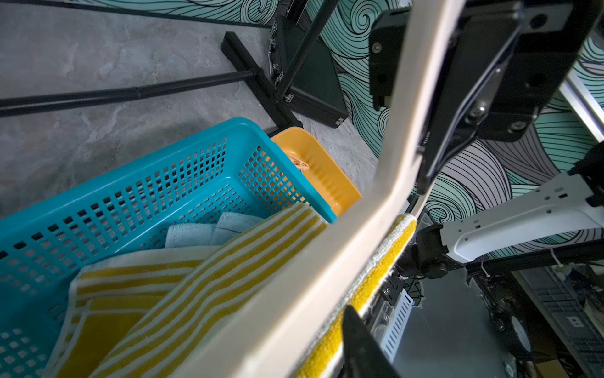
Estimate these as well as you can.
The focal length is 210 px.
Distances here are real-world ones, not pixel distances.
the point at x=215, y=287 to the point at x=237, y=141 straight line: 21 cm.
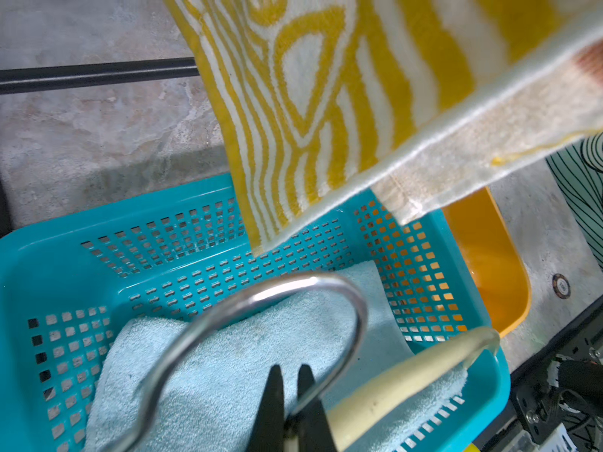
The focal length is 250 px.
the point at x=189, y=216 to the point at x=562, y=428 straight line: 57 cm.
